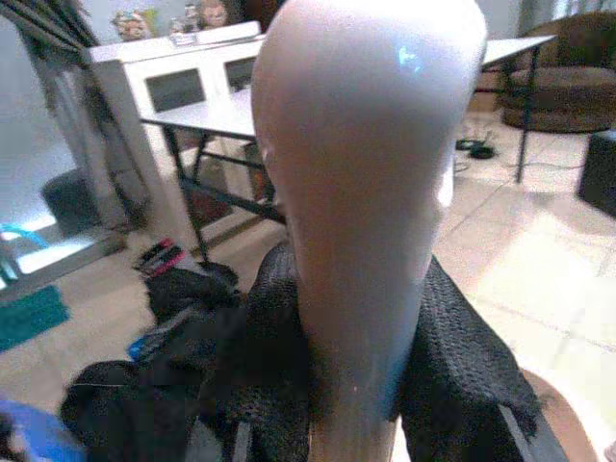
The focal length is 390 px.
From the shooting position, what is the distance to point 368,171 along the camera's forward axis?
0.204 feet

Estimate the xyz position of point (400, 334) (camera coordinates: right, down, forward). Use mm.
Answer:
(14, 16, 61)

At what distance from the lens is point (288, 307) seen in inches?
2.59

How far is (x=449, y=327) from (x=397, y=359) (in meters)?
0.010

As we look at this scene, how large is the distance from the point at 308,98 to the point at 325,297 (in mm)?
31

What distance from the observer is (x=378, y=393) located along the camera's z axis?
6.7 centimetres

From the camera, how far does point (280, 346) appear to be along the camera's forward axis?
0.204 feet

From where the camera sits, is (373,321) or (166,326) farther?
(166,326)

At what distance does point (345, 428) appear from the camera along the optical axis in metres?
0.073

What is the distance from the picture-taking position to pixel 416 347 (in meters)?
0.067

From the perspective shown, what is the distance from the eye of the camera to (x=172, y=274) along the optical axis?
104.5cm

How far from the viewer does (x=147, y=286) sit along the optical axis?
3.474 feet

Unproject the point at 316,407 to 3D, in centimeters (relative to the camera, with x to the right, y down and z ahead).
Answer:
(0.1, 3.0, 6.8)

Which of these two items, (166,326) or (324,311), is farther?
(166,326)

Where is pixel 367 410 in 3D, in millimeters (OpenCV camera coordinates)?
(10, 31, 69)

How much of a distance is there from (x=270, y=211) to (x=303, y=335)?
2.923 feet

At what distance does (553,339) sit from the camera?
1037 mm

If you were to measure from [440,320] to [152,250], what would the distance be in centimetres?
107.8

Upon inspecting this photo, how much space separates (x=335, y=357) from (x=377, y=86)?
4.2cm
